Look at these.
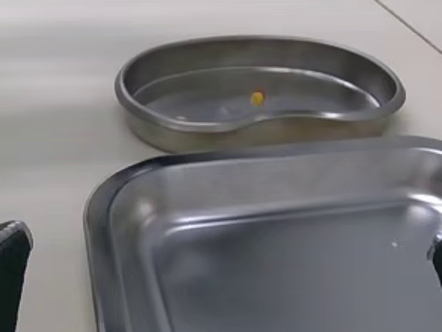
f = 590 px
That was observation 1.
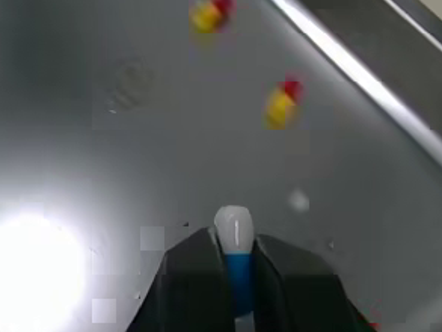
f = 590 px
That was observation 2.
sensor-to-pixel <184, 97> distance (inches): 8.6
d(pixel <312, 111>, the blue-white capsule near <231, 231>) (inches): 5.1
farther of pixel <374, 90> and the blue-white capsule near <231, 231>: pixel <374, 90>
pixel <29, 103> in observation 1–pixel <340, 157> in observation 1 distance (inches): 7.7
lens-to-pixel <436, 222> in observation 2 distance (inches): 8.1
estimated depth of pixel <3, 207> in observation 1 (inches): 11.2
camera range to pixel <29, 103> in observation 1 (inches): 14.5
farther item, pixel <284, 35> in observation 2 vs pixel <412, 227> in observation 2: pixel <284, 35> in observation 2
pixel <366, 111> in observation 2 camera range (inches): 9.0
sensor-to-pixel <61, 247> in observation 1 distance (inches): 10.3
